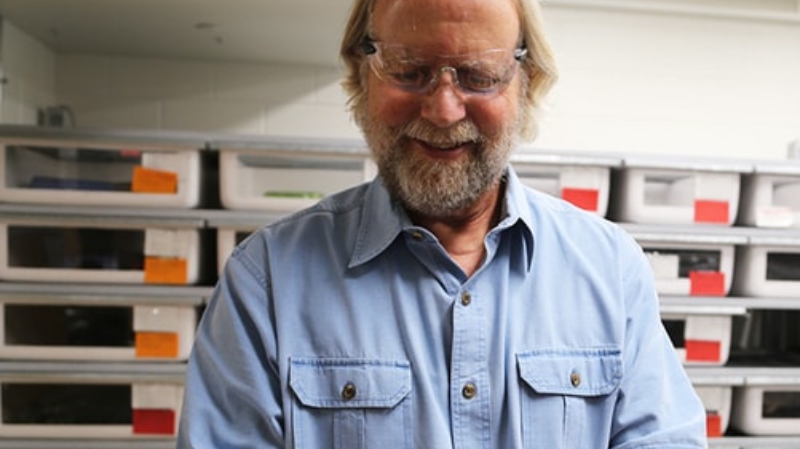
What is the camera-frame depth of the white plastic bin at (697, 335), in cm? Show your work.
Edges: (664, 326), (732, 326)
Actual span across the line of sight ≈ 29.5 cm
Span in pixels = 732 - 664 = 68 px
Focal length ≈ 780 px
Distance = focal length × actual span / span in pixels = 780 × 29.5 / 68 = 338.4 cm
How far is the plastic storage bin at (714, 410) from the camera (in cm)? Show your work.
Edges: (713, 384), (713, 438)
Actual span across the line of sight ≈ 23.6 cm
Span in pixels = 438 - 384 = 54 px
Distance = focal length × actual span / span in pixels = 780 × 23.6 / 54 = 340.9 cm
